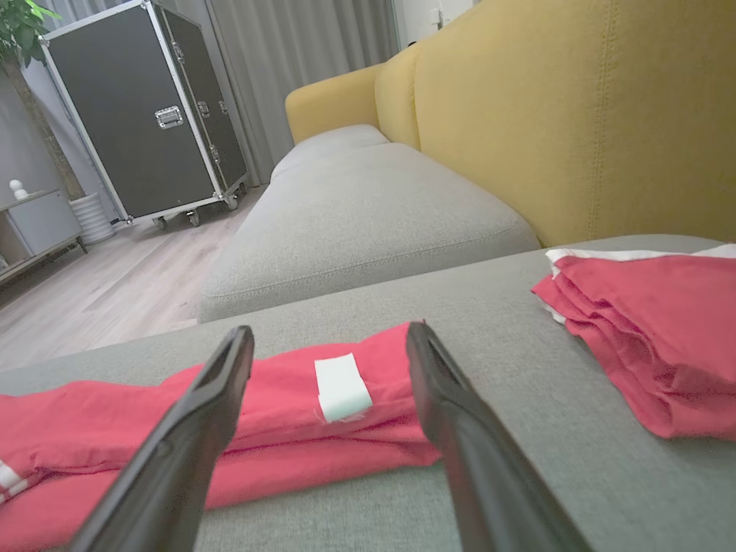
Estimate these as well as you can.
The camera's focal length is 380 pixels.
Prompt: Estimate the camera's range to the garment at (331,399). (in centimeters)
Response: That's 19.0 centimeters.

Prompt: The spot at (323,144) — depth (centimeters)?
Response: Somewhere near 196.3 centimeters.

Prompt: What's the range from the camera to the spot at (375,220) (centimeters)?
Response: Roughly 63.9 centimeters.

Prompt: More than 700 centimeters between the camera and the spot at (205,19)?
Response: No.

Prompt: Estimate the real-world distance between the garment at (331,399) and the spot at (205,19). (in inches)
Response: Estimated: 147.3 inches.

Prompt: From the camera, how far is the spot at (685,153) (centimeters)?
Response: The depth is 48.3 centimeters.

